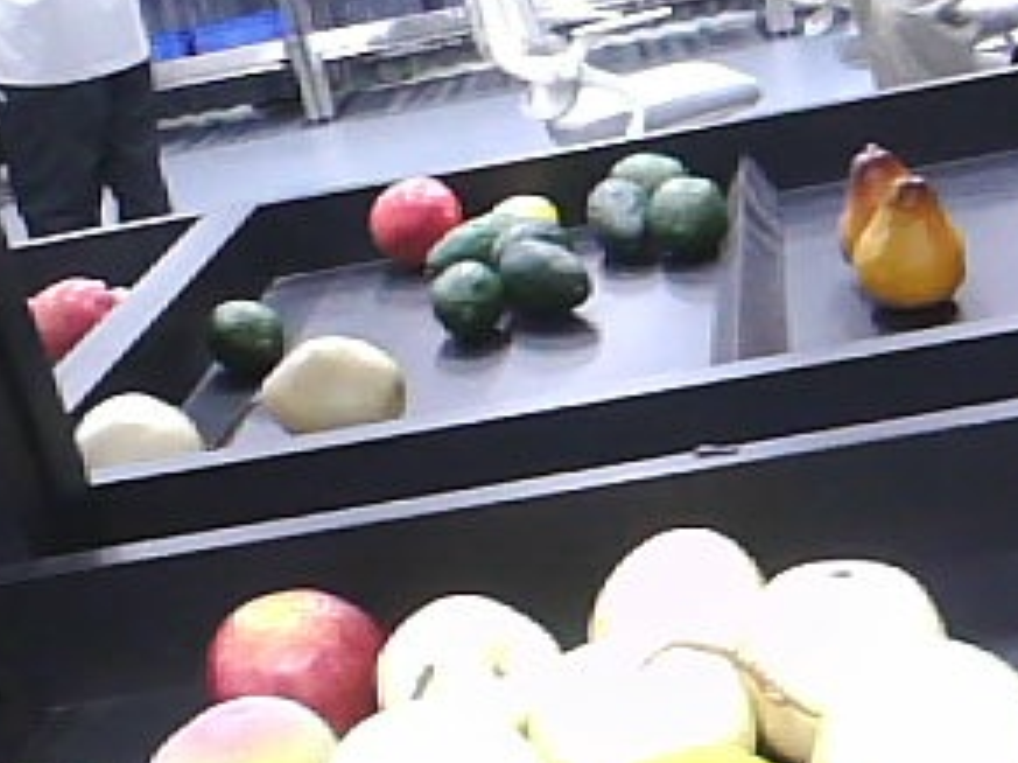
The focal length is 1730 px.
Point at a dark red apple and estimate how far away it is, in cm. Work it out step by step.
Location: (418, 208)
Edges: (381, 252), (439, 182)
Size in pixels = √((439 - 381)² + (252 - 182)²) = 91 px
Actual size ≈ 8.0 cm
Distance = focal length × actual size / size in pixels = 1730 × 8.0 / 91 = 152.1 cm
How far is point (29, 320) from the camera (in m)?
0.889
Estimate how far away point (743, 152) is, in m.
1.548
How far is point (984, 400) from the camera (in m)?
0.901
